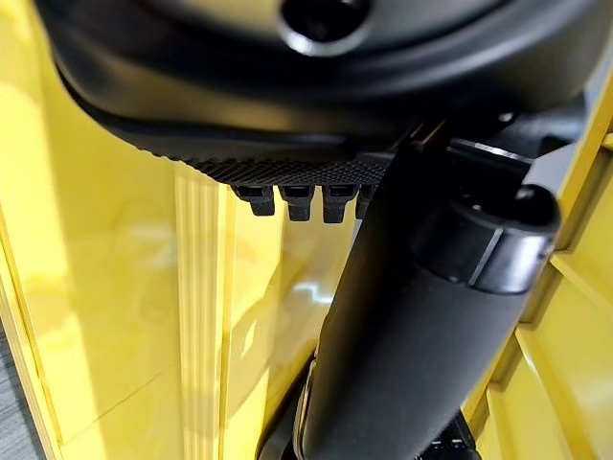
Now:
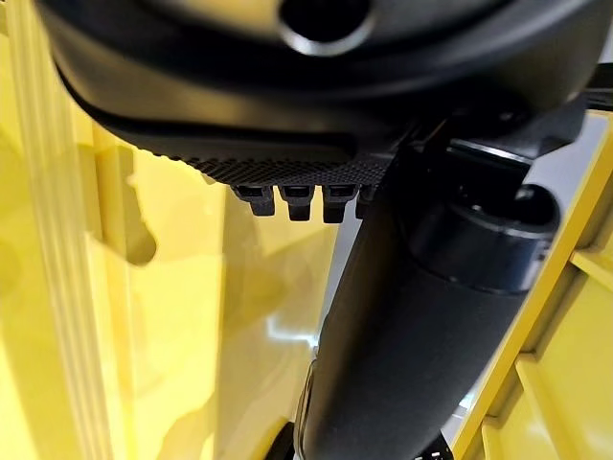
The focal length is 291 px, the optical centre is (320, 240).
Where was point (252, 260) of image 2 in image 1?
hidden
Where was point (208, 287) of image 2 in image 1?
hidden
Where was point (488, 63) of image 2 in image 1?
on the gripper
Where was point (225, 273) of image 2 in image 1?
hidden
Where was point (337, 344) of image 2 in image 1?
on the gripper
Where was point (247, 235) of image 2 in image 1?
hidden
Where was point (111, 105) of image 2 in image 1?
on the gripper
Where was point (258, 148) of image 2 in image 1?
on the gripper
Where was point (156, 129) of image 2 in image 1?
on the gripper
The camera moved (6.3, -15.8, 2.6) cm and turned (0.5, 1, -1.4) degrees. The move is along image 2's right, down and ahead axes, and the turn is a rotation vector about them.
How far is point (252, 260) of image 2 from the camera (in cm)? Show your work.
In image 1: hidden, so can't triangulate
Depth by eye ≈ 30.8 cm
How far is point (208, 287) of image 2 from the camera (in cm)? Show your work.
In image 1: hidden, so can't triangulate
Depth by eye ≈ 25.1 cm
